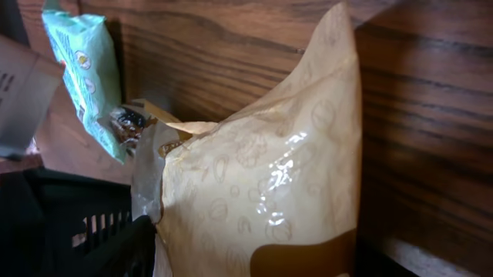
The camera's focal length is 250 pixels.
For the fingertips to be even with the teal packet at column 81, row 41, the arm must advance 10 centimeters.
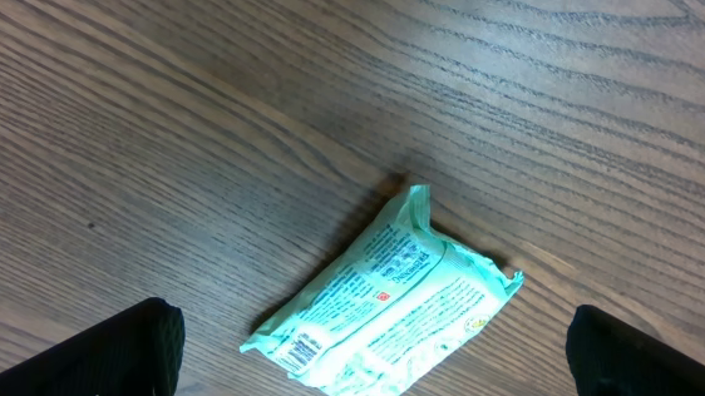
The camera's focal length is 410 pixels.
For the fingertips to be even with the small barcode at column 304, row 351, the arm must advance 7 centimeters.
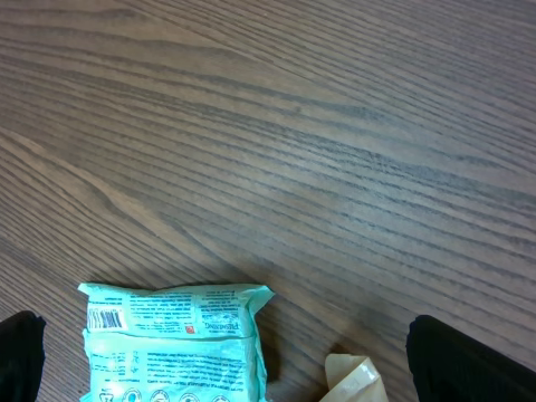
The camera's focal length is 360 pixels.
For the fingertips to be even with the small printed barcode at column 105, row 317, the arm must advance 10 centimeters.
